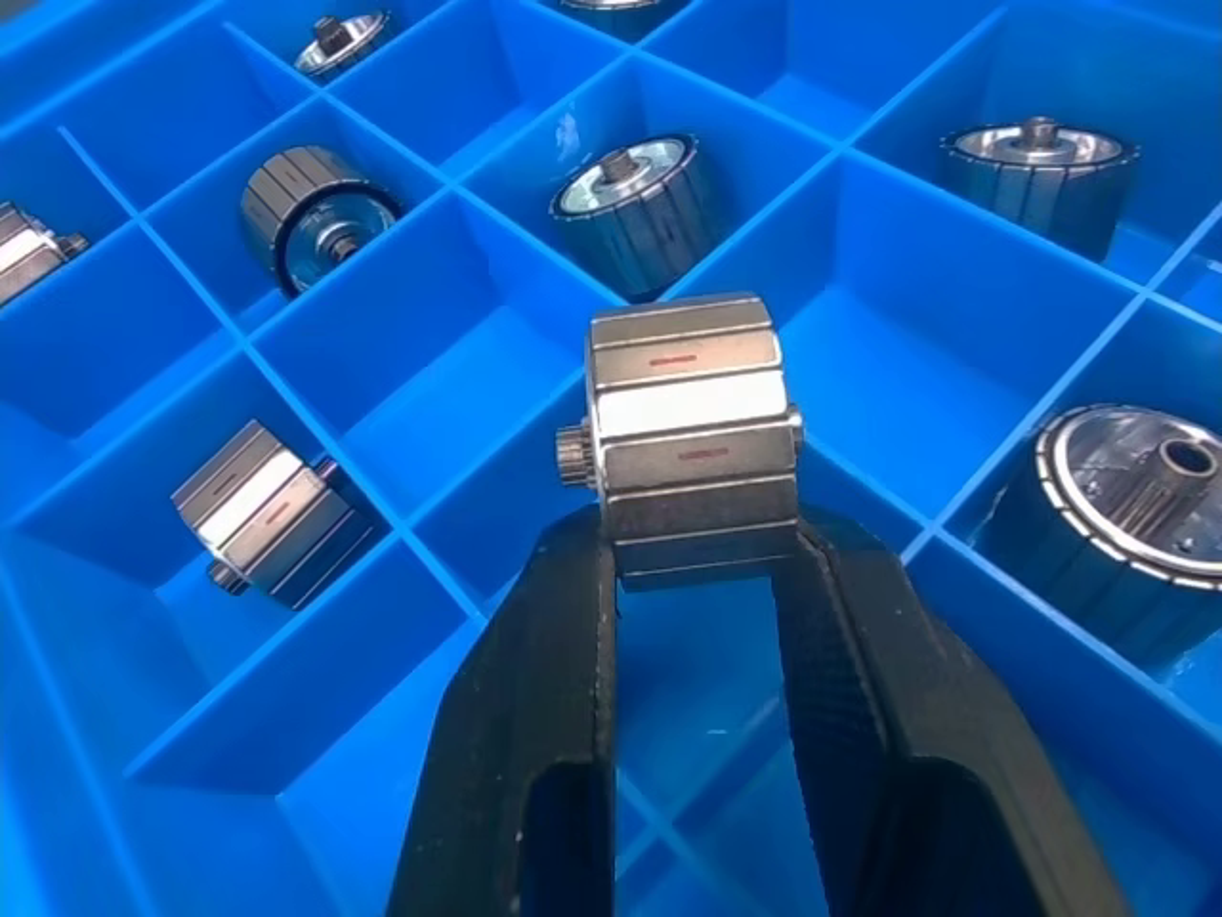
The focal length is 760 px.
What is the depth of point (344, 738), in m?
0.129
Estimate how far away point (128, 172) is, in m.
0.192
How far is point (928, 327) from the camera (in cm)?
14.3
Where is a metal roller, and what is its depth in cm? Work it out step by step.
Pixel: (1051, 176)
Edges: (941, 144), (1120, 204)
Span in pixels = √((1120 - 941)² + (204 - 144)²) = 189 px
Physical span ≈ 3.3 cm
Distance = focal length · physical span / span in pixels = 760 · 3.3 / 189 = 13.3 cm
